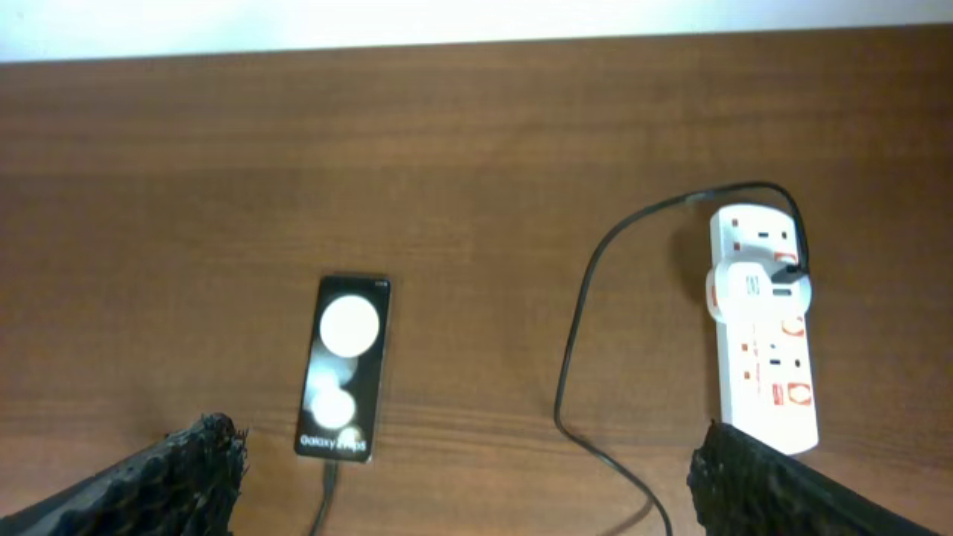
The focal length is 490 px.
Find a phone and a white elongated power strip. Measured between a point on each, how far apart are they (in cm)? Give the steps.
Phone: pixel (349, 332), depth ≈ 44.9 cm
White elongated power strip: pixel (769, 408), depth ≈ 38.3 cm
Difference across the image ≈ 35.5 cm
Depth difference = 44.9 - 38.3 = 6.6 cm
Straight-line distance = √(difference across the image² + depth difference²) = √(35.5² + 6.6²) = 36.1 cm
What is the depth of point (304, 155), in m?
0.519
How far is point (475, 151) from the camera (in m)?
0.502
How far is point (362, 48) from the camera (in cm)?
55.3
